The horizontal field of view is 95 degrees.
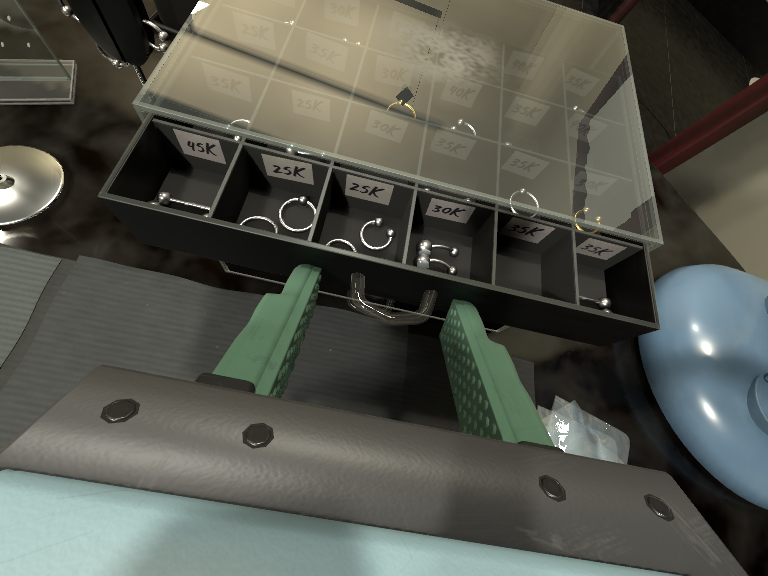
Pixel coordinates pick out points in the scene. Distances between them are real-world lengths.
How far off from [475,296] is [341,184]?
0.249 ft

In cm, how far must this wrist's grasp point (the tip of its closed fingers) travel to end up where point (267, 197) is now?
7.3

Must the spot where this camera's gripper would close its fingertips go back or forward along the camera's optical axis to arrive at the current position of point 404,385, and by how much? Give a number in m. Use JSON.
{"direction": "forward", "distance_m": 0.116}

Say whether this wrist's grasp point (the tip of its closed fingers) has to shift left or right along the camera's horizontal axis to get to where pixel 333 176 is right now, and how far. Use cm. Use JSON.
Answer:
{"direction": "left", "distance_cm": 2.1}

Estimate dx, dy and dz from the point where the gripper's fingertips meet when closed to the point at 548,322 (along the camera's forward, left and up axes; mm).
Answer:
(6, -75, -9)

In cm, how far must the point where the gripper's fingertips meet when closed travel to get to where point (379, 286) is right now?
0.7

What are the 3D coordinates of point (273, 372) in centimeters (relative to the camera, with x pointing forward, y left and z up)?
(8.6, 2.7, -2.1)

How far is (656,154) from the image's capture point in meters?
0.83

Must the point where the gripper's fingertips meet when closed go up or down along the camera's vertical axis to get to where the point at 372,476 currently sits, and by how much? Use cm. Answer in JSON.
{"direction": "down", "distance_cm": 2.3}

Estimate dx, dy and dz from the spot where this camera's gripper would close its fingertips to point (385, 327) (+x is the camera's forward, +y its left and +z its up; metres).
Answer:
(0.130, -0.002, -0.025)

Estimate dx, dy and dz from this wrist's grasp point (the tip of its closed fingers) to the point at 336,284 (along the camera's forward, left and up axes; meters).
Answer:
(0.007, 0.021, 0.008)

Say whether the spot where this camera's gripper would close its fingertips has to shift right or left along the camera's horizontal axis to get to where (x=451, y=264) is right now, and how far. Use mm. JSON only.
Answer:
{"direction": "right", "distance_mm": 33}

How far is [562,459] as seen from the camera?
6.7 centimetres

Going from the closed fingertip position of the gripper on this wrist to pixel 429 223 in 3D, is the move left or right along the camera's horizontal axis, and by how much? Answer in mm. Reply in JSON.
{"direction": "right", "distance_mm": 22}

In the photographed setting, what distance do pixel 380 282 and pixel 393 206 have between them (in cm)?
3.9

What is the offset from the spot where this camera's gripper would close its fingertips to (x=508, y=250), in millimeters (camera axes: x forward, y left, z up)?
(25, -63, 25)

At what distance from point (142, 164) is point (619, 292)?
0.22 m

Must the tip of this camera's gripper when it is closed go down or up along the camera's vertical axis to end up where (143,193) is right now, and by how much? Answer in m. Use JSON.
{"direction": "up", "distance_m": 0.045}

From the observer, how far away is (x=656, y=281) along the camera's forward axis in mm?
341

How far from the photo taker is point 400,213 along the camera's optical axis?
0.17 metres
